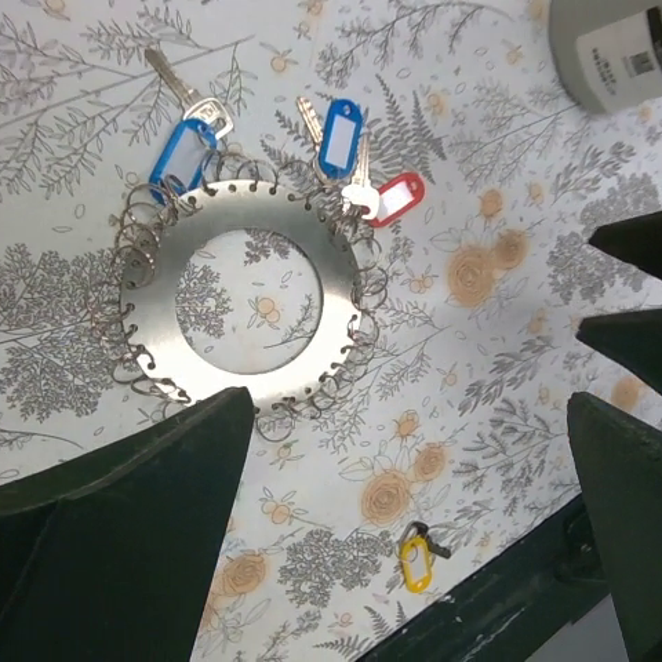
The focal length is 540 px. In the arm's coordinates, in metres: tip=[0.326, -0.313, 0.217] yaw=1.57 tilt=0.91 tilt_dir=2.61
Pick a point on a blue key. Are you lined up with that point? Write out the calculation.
Blue key: at (342, 131)
Spot straight below the gripper: (224, 329)
Offset right in the picture ≈ 0.074 m
Offset up in the picture ≈ 0.119 m
Picture right, in the arm's axes = (cos(yaw), sin(yaw)) = (cos(1.57), sin(1.57)) = (0.001, 1.000)
Picture up, in the arm's axes = (-sin(yaw), cos(yaw)) = (-1.000, 0.001)
Move = offset right × picture right + offset up × picture up = 0.074 × (0.001, 1.000) + 0.119 × (-1.000, 0.001) = (-0.119, 0.074) m
Target = tip + move = (0.326, -0.313) + (-0.119, 0.074) = (0.207, -0.239) m
Distance to move = √((-0.119)² + 0.074²) = 0.140 m
Lined up (within 0.02 m)? 0.140 ≥ 0.02, so no
